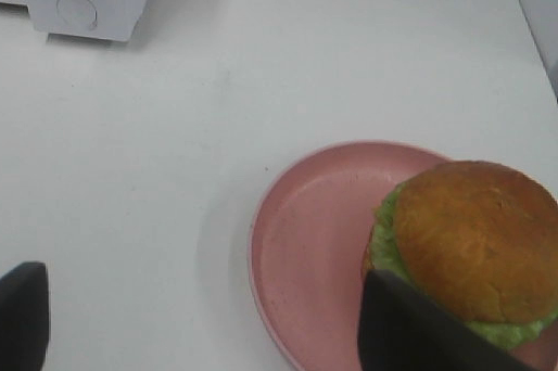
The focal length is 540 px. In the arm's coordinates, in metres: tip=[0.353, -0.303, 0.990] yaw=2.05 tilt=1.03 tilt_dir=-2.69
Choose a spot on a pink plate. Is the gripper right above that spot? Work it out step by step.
Pink plate: pixel (314, 269)
Where the gripper would land: below the image
Gap right in the image ≈ 0.086 m
Gap up in the image ≈ 0.121 m
Image right, in the arm's axes = (cos(yaw), sin(yaw)) = (cos(2.05), sin(2.05)) = (-0.461, 0.887)
Image up, in the arm's axes = (-sin(yaw), cos(yaw)) = (-0.887, -0.461)
Move = gap right · image right + gap up · image up = 0.086 · (-0.461, 0.887) + 0.121 · (-0.887, -0.461) = (-0.147, 0.021) m
Goal = tip + move = (0.353, -0.303) + (-0.147, 0.021) = (0.206, -0.282) m
Length of the move = √((-0.147)² + 0.021²) = 0.148 m
Lined up (within 0.02 m)? 0.148 ≥ 0.02, so no
